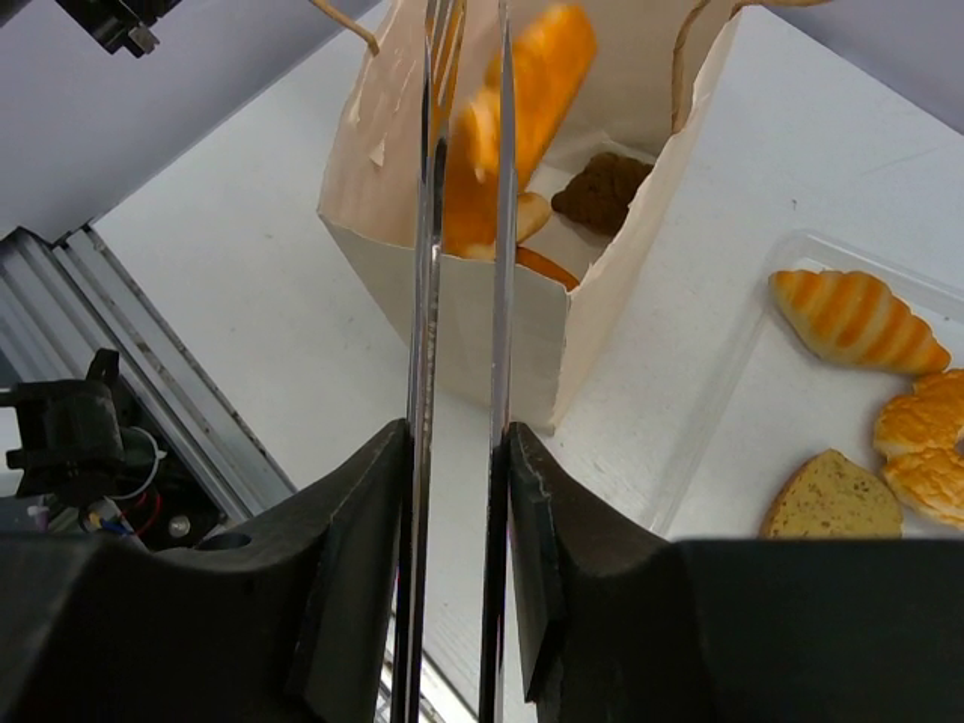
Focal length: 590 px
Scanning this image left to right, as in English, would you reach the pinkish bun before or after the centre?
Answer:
after
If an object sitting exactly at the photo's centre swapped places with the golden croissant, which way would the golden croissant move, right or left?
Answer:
left
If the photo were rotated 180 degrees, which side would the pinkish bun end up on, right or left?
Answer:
left
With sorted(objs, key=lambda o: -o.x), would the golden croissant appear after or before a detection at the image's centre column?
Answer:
before
